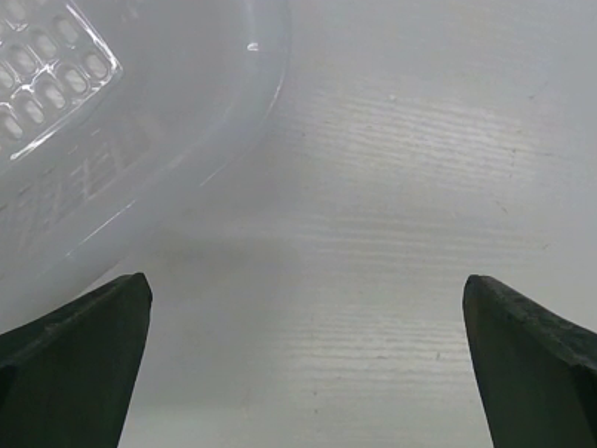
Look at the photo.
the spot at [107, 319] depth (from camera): 13 centimetres
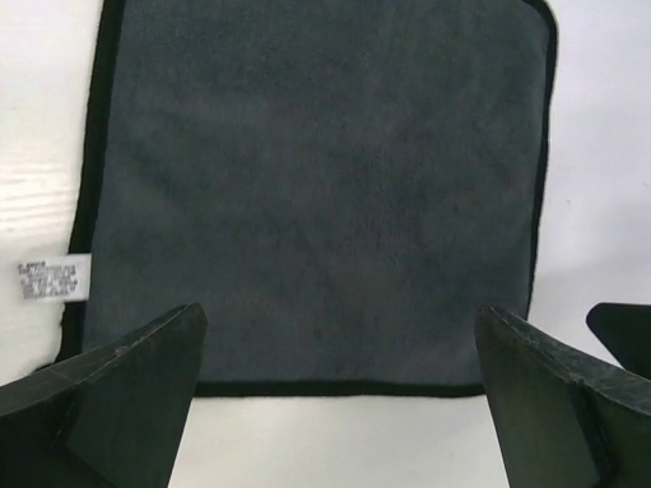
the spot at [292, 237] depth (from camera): 28 centimetres
